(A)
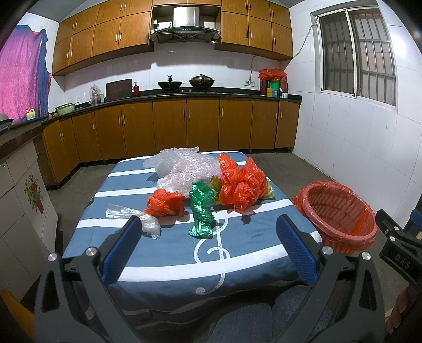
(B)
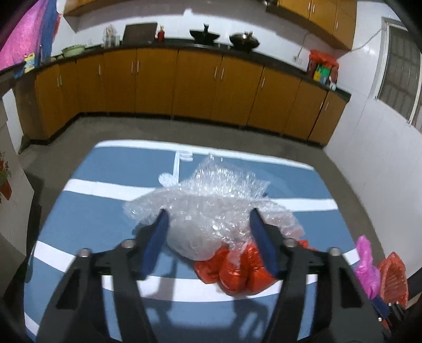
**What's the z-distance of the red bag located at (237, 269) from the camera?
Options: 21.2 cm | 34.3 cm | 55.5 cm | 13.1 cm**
13.1 cm

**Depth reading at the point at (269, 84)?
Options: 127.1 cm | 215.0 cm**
127.1 cm

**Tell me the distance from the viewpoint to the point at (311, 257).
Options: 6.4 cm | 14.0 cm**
6.4 cm

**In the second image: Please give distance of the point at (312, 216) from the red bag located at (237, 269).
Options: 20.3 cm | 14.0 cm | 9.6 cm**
20.3 cm

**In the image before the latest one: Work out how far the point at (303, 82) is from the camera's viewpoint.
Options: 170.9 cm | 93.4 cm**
170.9 cm

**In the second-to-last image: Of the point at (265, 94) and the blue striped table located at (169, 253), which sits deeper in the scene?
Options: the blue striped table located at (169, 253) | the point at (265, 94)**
the point at (265, 94)

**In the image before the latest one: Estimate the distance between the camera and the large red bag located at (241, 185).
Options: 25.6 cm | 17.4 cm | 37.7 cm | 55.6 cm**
37.7 cm

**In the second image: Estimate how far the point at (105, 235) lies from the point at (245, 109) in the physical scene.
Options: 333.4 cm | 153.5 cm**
153.5 cm

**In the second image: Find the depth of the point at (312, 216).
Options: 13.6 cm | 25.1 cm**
25.1 cm

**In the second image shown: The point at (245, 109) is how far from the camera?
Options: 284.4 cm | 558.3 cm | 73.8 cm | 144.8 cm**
144.8 cm

